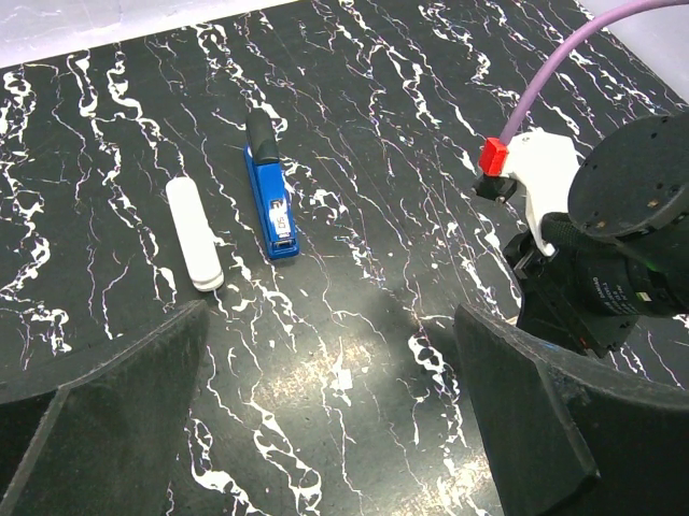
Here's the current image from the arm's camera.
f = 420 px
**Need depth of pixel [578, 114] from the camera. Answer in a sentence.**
I'd say 58.0 centimetres.

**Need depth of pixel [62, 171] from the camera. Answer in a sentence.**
I'd say 44.8 centimetres.

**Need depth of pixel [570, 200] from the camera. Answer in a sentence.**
I'd say 20.4 centimetres.

